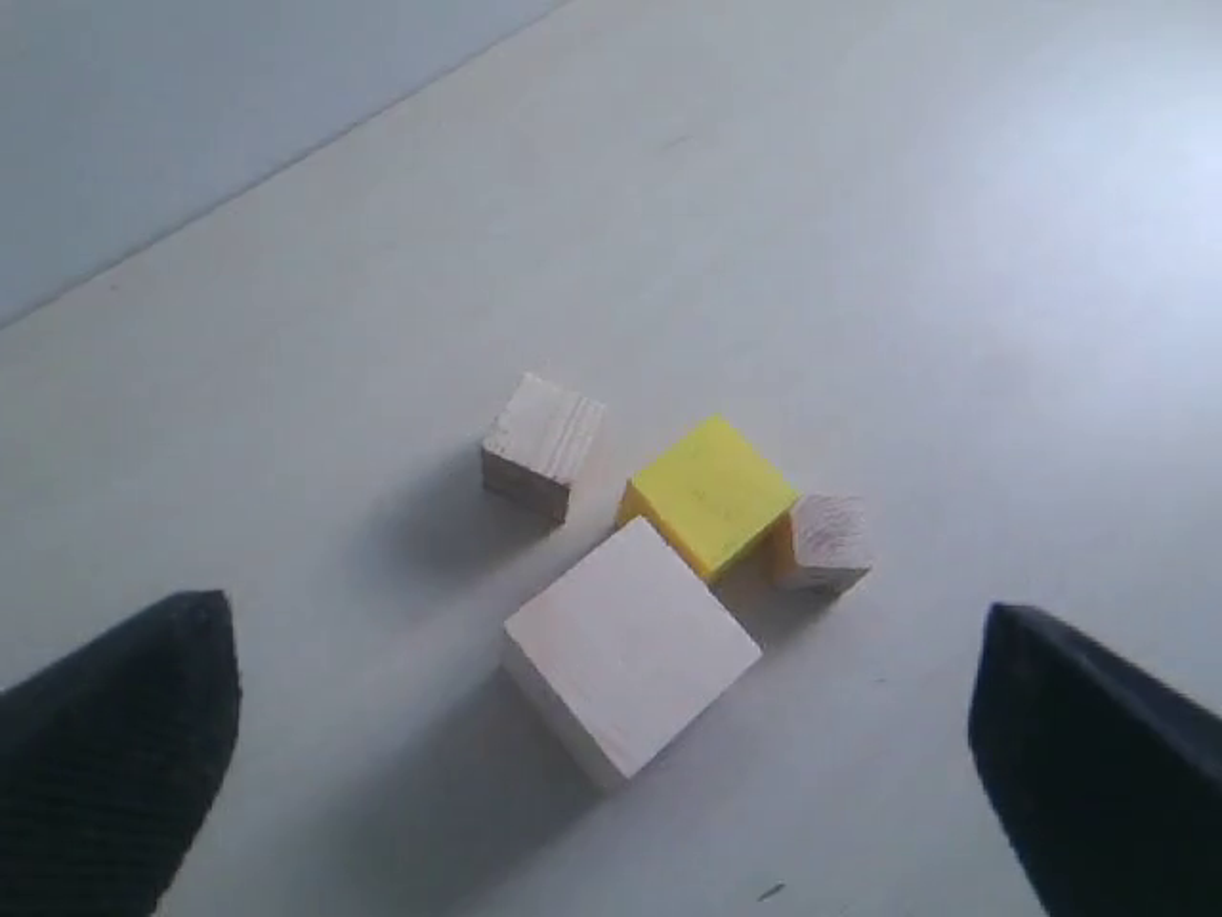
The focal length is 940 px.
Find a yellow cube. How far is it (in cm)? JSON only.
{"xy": [711, 495], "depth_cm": 44.5}
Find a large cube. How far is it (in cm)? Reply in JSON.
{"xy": [625, 648], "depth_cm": 39.0}
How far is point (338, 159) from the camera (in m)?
0.589
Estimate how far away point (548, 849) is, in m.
0.426
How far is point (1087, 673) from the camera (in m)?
0.097
